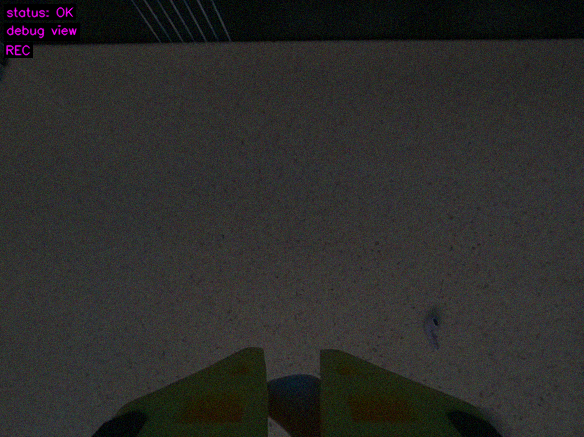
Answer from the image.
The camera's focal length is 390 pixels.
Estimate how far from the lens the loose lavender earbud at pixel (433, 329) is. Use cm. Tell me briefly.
I'd estimate 35.8 centimetres.
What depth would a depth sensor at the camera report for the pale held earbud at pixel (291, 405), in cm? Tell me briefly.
About 9.1 centimetres.
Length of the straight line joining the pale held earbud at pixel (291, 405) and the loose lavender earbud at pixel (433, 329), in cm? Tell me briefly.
Around 30.3 centimetres, point to point.
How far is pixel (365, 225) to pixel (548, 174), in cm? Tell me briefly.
Roughly 18.8 centimetres.
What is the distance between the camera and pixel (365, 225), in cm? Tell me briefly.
It's roughly 40.8 centimetres from the lens.
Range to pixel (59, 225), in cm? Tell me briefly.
I'd estimate 49.3 centimetres.
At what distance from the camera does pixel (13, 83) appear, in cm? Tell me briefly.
Somewhere near 59.7 centimetres.
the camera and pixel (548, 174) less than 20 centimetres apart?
No.
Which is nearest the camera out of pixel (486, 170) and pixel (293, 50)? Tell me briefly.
Pixel (486, 170) is nearer.
